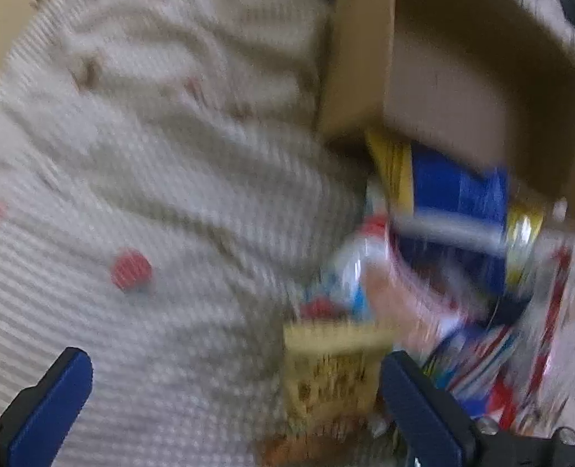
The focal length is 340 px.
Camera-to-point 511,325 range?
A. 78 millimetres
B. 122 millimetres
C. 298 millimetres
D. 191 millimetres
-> D
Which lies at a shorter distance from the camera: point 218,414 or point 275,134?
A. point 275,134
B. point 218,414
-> B
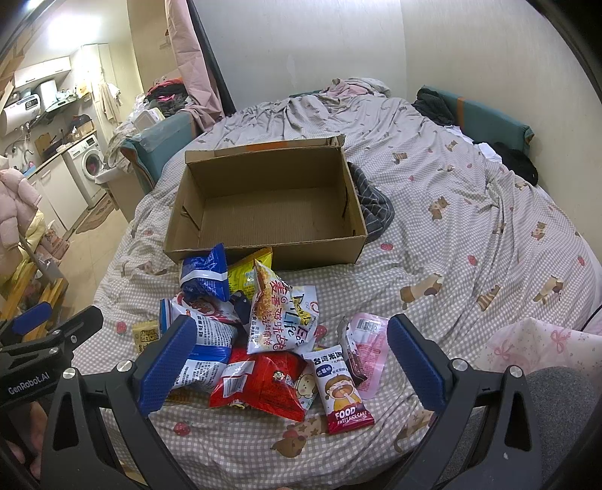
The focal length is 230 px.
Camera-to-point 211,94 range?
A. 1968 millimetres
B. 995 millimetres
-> B
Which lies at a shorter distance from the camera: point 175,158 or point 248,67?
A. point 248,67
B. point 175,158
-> B
